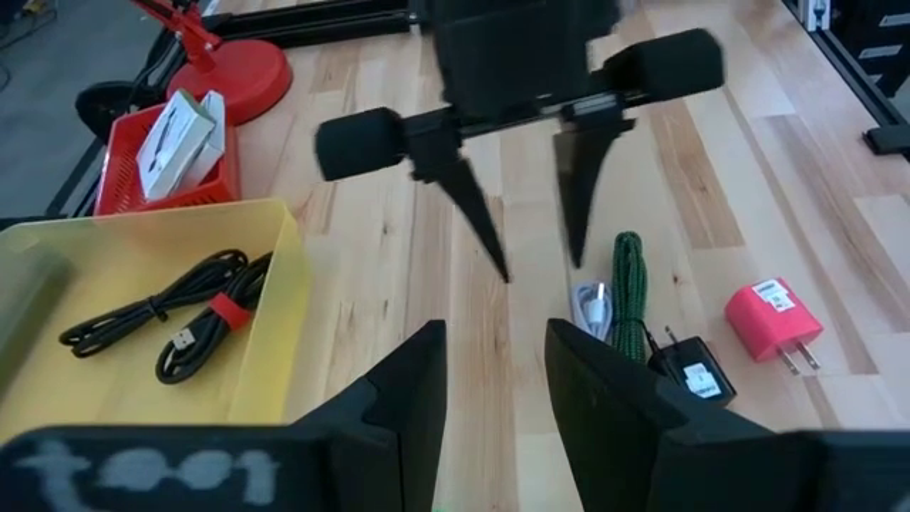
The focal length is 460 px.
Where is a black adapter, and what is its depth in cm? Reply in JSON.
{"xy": [684, 361], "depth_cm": 26.9}
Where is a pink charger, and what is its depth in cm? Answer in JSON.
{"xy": [772, 320], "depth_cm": 27.3}
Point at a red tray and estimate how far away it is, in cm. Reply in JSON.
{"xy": [121, 198], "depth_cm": 40.3}
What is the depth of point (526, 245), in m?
0.37
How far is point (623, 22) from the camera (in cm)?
52.9
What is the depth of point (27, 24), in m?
3.05
